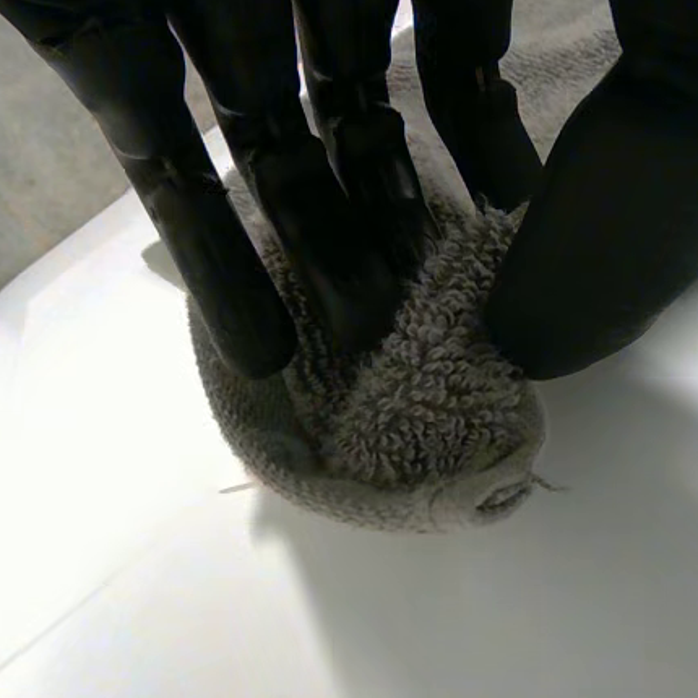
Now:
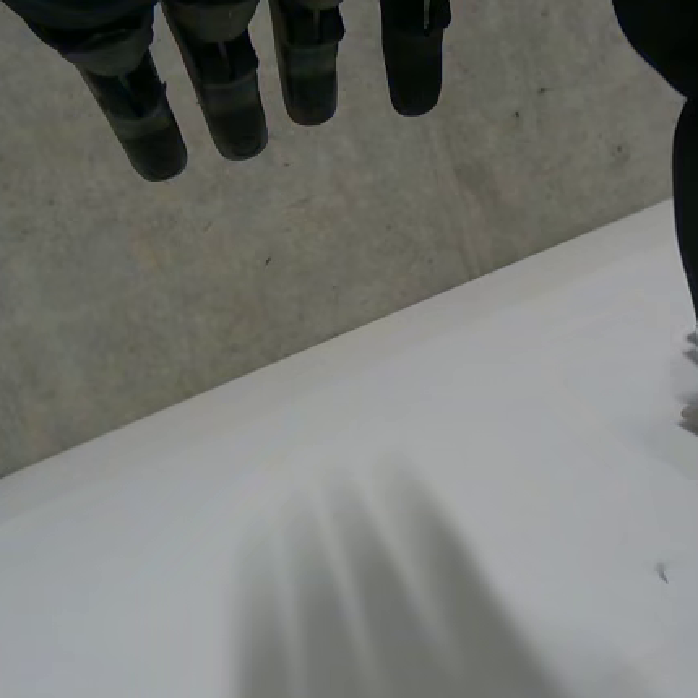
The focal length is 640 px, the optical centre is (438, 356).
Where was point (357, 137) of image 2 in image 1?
out of view
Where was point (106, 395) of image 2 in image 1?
[82, 174]
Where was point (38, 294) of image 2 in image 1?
out of view
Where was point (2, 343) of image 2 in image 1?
out of view
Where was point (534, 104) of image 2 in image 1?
out of view
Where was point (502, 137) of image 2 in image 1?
out of view
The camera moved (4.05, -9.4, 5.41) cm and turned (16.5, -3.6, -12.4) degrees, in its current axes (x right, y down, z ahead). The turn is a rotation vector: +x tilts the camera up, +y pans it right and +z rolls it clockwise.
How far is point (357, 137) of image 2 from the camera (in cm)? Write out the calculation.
In image 1: out of view, so can't triangulate
Depth ≈ 62.0 cm
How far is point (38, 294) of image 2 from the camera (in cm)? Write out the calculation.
In image 1: out of view, so can't triangulate
Depth ≈ 55.9 cm
